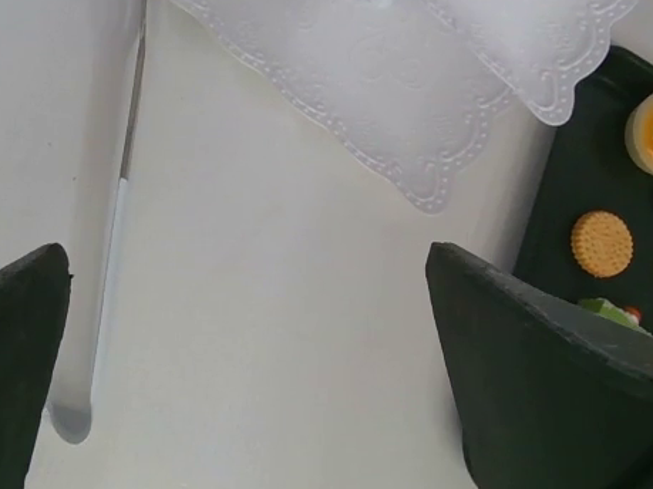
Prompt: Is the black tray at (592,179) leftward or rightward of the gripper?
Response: Right.

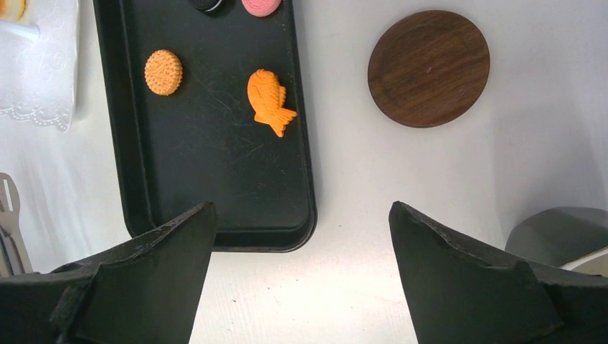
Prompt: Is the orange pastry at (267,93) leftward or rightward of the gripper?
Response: Left.

